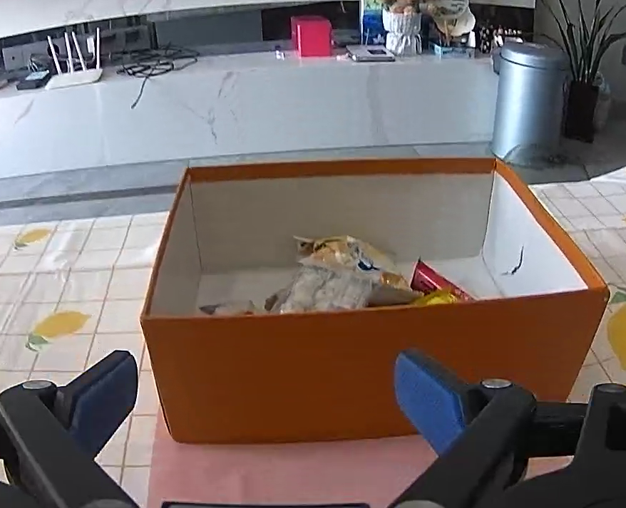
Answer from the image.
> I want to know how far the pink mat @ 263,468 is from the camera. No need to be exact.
roughly 33 centimetres
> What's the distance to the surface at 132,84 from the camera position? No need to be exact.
roughly 159 centimetres
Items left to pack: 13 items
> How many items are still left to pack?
There are 13 items left to pack.
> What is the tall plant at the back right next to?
A grey cylindrical bin
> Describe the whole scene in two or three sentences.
An open orange box with a pale interior sits on a table covered by a checked cloth with lemon prints, and it holds some packaged items. Black gripper fingers with blue pads reach in from the bottom of the view. Behind the table are a white marble-look surface with various items on it, a grey bin and a potted plant.
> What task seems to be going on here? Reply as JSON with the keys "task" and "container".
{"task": "picking up or packing packaged items", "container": "open orange box"}
